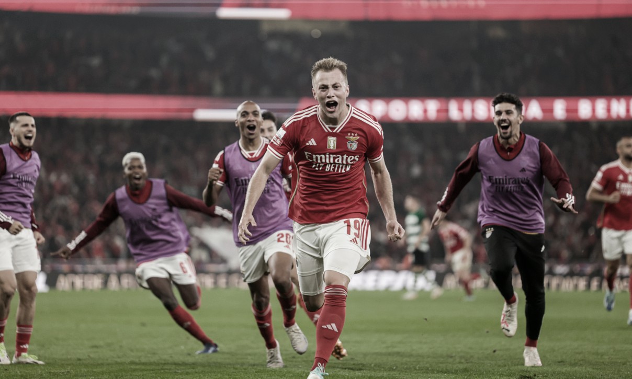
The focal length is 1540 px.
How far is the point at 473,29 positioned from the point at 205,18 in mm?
12795

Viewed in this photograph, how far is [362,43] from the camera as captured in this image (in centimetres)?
7019

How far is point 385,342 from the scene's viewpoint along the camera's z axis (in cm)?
2106

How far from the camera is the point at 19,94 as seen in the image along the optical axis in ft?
187

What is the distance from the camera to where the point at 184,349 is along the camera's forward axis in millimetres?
19672

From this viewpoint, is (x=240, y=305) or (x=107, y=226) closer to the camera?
(x=107, y=226)

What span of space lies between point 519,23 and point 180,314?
50.6m

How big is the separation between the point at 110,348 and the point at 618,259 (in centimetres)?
966

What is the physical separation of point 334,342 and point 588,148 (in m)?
52.8

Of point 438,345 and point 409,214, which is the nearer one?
point 438,345

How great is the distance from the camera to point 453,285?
48500 millimetres

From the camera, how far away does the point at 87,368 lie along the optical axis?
15344 millimetres

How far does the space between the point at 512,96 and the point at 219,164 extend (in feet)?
11.5

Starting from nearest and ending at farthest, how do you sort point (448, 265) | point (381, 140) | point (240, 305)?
point (381, 140) < point (240, 305) < point (448, 265)

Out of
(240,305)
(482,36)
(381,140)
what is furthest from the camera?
(482,36)

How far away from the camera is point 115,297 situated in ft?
135

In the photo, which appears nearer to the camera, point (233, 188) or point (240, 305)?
point (233, 188)

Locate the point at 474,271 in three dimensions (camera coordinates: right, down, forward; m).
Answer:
(4.90, 2.54, 47.69)

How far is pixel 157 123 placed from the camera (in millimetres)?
69000

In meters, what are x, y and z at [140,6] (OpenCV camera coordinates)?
(-6.60, -6.91, 57.97)

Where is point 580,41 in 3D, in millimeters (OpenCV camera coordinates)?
(11303, -6328, 65875)

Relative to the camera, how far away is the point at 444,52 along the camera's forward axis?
68.9 meters

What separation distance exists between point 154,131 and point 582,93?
19.2 metres
